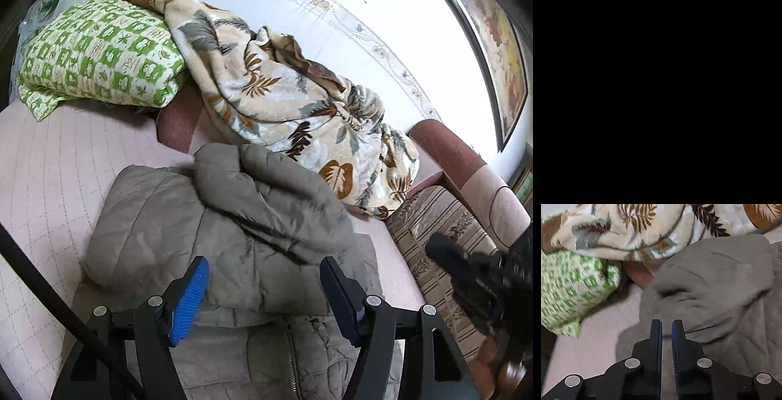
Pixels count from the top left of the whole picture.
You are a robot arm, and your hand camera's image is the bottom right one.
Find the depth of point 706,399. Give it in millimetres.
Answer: It's 69 millimetres away.
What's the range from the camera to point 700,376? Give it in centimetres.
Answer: About 7.7 centimetres.
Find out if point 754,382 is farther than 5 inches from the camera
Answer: No
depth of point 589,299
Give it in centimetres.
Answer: The camera is 57.6 centimetres from point 589,299.
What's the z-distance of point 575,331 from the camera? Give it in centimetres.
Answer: Looks like 71.0 centimetres.
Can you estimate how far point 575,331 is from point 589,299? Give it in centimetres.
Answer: Looks like 21.6 centimetres.
